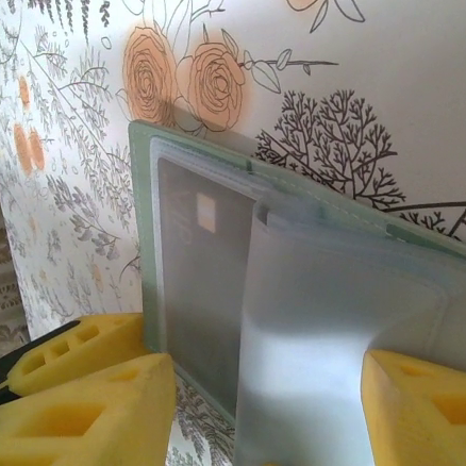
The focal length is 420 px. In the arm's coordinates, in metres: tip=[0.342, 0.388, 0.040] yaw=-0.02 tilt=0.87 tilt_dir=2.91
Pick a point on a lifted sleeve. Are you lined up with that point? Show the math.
Lifted sleeve: at (315, 309)
Where the gripper would land, going straight down: (311, 346)
Offset right in the image ≈ 0.001 m
Offset up in the image ≈ 0.011 m
Image right, in the arm's axes = (cos(yaw), sin(yaw)) = (cos(-0.02), sin(-0.02)) = (1.000, -0.020)
Image up, in the arm's axes = (-sin(yaw), cos(yaw)) = (0.020, 1.000)
Move = offset right × image right + offset up × image up = 0.001 × (1.000, -0.020) + 0.011 × (0.020, 1.000) = (0.001, 0.011) m
Goal = tip + move = (0.342, 0.388) + (0.001, 0.011) = (0.343, 0.399) m
Distance to move = √(0.001² + 0.011²) = 0.011 m
Lined up (within 0.02 m)? 0.011 < 0.02, so yes
